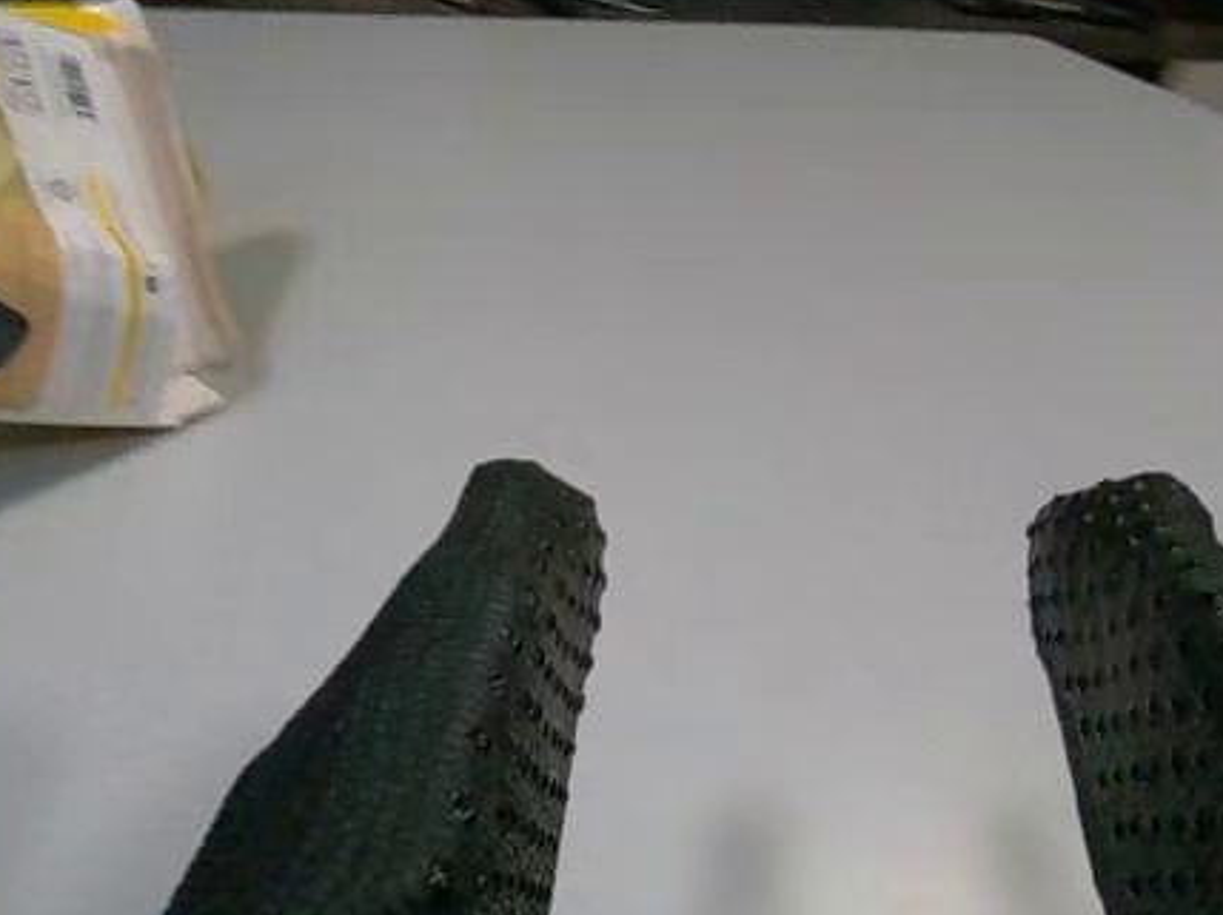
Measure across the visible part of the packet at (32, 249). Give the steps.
True span ≈ 9.5 cm
Edges: (32, 4), (32, 423)
Span in the image = 423 − 4 = 419 px
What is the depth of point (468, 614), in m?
0.074
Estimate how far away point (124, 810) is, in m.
0.188
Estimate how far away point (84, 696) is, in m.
0.207
